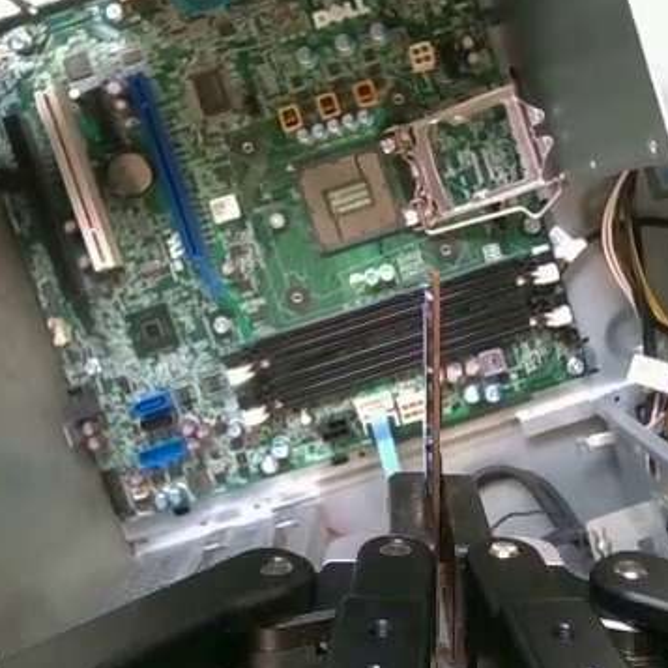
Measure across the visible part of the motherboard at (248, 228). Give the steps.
Actual span ~ 24.7 cm
Edge pixels: (37, 293), (536, 141)
Span in pixels = sqrt((536 - 37)**2 + (293 - 141)**2) = 522 px
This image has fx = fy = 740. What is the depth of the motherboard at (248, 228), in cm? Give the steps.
Distance = focal length * actual span / span in pixels = 740 * 24.7 / 522 = 35.0 cm
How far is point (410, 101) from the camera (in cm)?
35.2
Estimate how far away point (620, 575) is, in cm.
10.8
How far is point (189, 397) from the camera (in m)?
0.363
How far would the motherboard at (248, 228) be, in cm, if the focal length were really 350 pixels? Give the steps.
Distance = focal length * actual span / span in pixels = 350 * 24.7 / 522 = 16.6 cm
